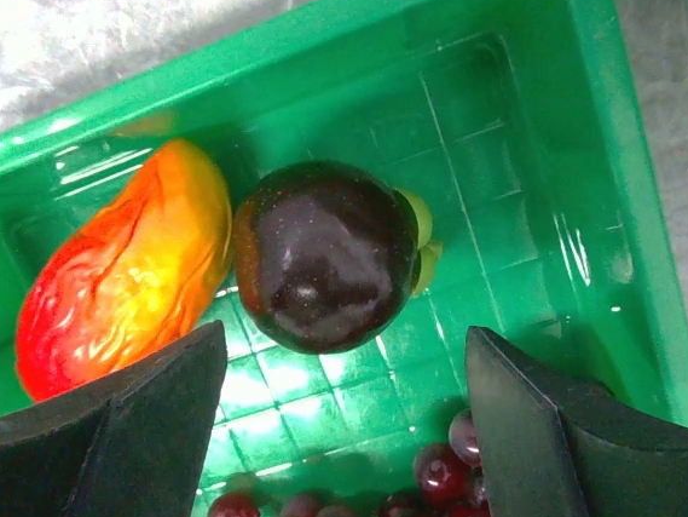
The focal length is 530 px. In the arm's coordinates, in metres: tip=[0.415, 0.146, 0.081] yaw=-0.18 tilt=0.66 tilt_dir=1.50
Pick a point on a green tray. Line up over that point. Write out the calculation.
Green tray: at (447, 84)
Where the gripper would land: (349, 326)
Offset right in the image ≈ 0.031 m
Offset up in the image ≈ 0.077 m
Image right, in the arm's axes = (cos(yaw), sin(yaw)) = (cos(-0.18), sin(-0.18)) = (0.984, -0.179)
Image up, in the arm's axes = (-sin(yaw), cos(yaw)) = (0.179, 0.984)
Move = offset right × image right + offset up × image up = 0.031 × (0.984, -0.179) + 0.077 × (0.179, 0.984) = (0.044, 0.070) m
Goal = tip + move = (0.415, 0.146) + (0.044, 0.070) = (0.459, 0.216) m
Distance to move = √(0.044² + 0.070²) = 0.083 m
Already lined up (within 0.02 m)? 0.083 ≥ 0.02, so no
